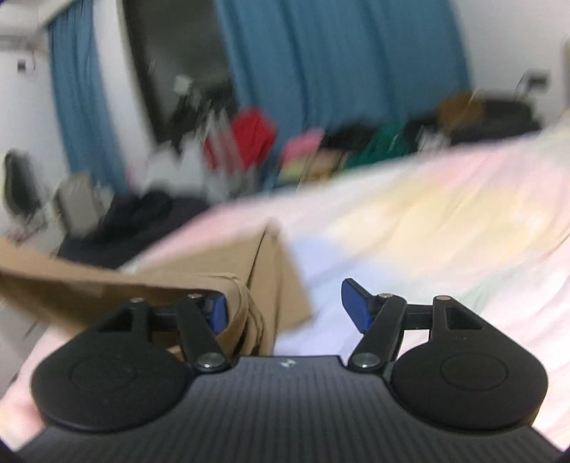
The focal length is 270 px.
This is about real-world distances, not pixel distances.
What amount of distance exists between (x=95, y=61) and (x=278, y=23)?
1.40 meters

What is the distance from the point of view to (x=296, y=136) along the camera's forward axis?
5.011ft

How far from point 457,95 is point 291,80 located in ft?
3.70

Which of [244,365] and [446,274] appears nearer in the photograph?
[244,365]

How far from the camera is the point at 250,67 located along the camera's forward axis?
1.39 metres

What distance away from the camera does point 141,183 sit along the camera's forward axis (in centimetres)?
176.3

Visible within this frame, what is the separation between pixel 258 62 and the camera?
4.526 feet

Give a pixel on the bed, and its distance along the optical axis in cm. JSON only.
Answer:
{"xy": [428, 228], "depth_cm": 42.9}

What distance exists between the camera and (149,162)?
1718 mm

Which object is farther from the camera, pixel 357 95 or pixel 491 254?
pixel 357 95

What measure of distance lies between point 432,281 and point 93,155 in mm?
2163

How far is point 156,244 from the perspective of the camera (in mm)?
578

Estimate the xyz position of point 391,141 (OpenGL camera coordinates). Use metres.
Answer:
(0.531, 0.411, -1.261)

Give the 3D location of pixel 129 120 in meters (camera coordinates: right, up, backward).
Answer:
(-1.180, 0.745, -1.603)

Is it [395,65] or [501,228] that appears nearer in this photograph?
[501,228]

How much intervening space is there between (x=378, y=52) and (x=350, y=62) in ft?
0.72

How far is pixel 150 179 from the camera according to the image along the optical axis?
69.15 inches

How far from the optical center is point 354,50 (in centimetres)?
137.9
